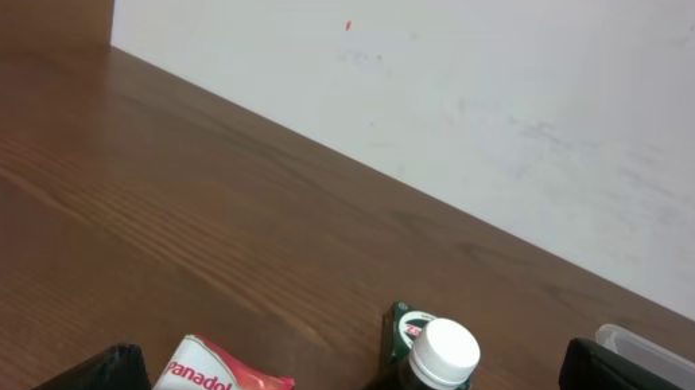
Q: Depth to the point at (152, 301), please.
(1) 0.59 metres
(2) 0.30 metres
(3) 0.16 metres
(4) 1.14 metres
A: 2
Q: between the point at (193, 73) and the point at (558, 176) which is further from camera
(1) the point at (193, 73)
(2) the point at (558, 176)
A: 1
Q: Determine whether the point at (473, 268) or the point at (309, 46) is closer to the camera.
(1) the point at (309, 46)
(2) the point at (473, 268)
A: 2
Q: How far off is the point at (484, 114) from whoever took this picture?
(1) 1.35 metres
(2) 0.87 metres
(3) 0.56 metres
(4) 0.36 metres
A: 3
Q: What's the camera depth reading for the point at (290, 132)?
(1) 1.27 metres
(2) 0.64 metres
(3) 2.53 metres
A: 2
